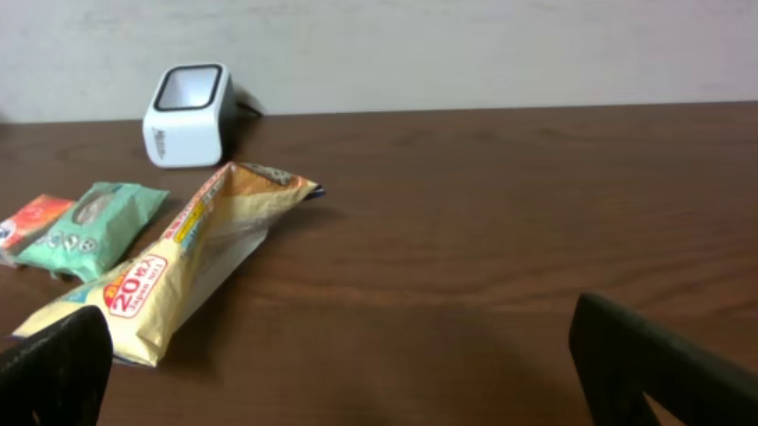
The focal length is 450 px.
(1) With col = 1 - int(2 * x / width), which index would the teal packet near x=80, y=248 get, column 1 or column 0?
Solution: column 1
(2) Moving the yellow snack bag near x=155, y=290 the least distance sideways to touch a side border, which border, right or left, would it touch?
Solution: left
